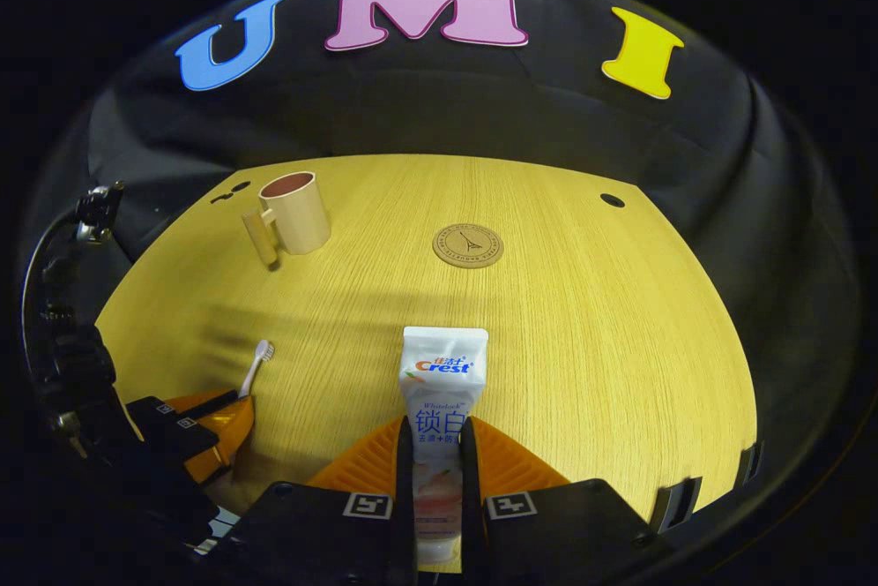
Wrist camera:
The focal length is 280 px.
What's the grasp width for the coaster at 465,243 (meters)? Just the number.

0.088

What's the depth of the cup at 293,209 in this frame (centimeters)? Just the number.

29.6

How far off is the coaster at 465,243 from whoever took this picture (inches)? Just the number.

13.7

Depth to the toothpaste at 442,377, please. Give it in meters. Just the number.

0.124

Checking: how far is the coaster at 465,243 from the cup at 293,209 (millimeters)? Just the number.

219

